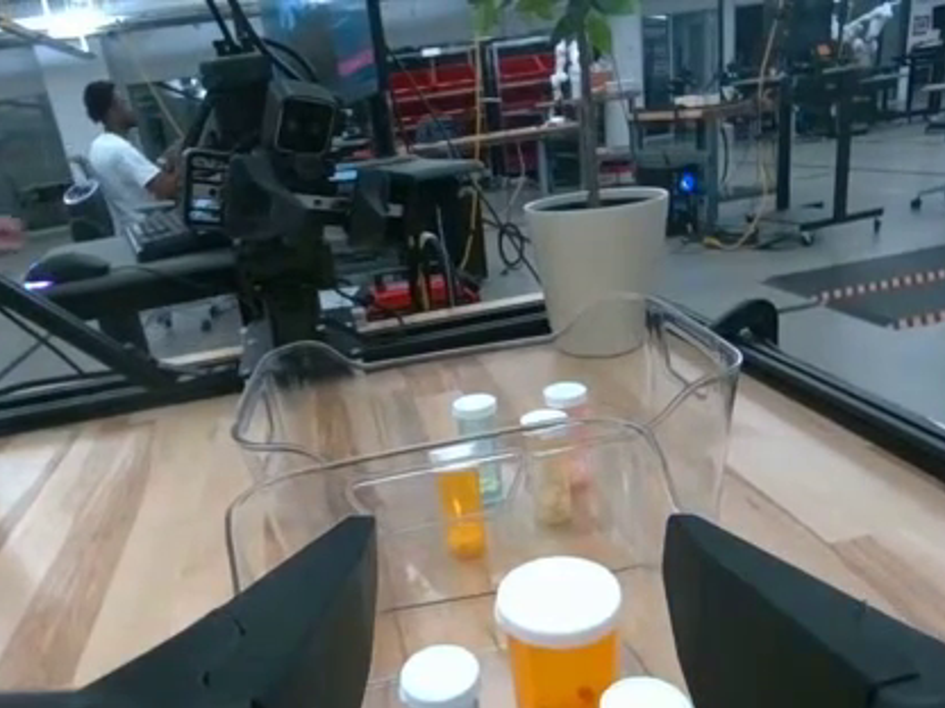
How far is the small medicine bottle near (x=437, y=677) laterally from where the fingertips are? It's 0.4 inches to the left.
After a 3 inches push forward along its pointing axis, is the end effector still shy of the white cap near (x=557, y=597)? Yes
Is the white cap near (x=557, y=597) sitting left or right of the fingertips? The answer is right.
From the camera, how far is the small medicine bottle near (x=437, y=677)? It's 9.8 inches away.
